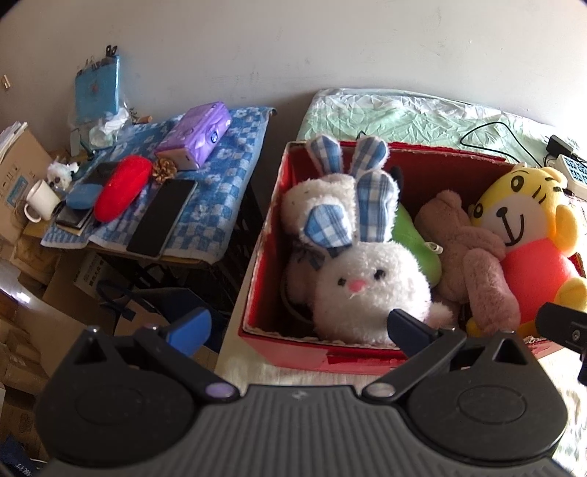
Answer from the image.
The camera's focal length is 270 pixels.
[request] Please compute the straight-line distance between the red cardboard box located at 262,257 and the red case located at 123,187.
[a] 3.7 centimetres
[b] 17.9 centimetres
[c] 8.2 centimetres
[d] 39.3 centimetres
[reply] [d]
[request] Can you tell how far the blue checked cloth located at 219,172 is from the camera?
[a] 26.1 centimetres
[b] 46.8 centimetres
[reply] [b]
[request] Checking: how far is the red cardboard box located at 262,257 from my camera right now?
[a] 7.4 centimetres
[b] 19.1 centimetres
[c] 11.9 centimetres
[reply] [b]
[request] Find out if the pink shirt located at 535,275 is farther than 7.8 centimetres from the camera
[a] No
[b] Yes
[reply] [b]
[request] Depth-wise, the brown bear located at 473,257 or the phone located at 160,216: which comes first?
[a] the phone
[b] the brown bear
[reply] [b]
[request] Please report the distance between the lens and the purple tissue pack located at 194,136.
[a] 72.6 centimetres
[b] 45.1 centimetres
[c] 116.7 centimetres
[reply] [b]
[request] How far from the camera would you say the surface at 129,211 is?
[a] 73.7 centimetres
[b] 44.2 centimetres
[c] 26.5 centimetres
[d] 15.9 centimetres
[reply] [b]
[request] Let me check the distance from the green pear plush located at 415,237 to the pink shirt located at 535,275.
[a] 5.4 centimetres
[b] 11.6 centimetres
[reply] [b]
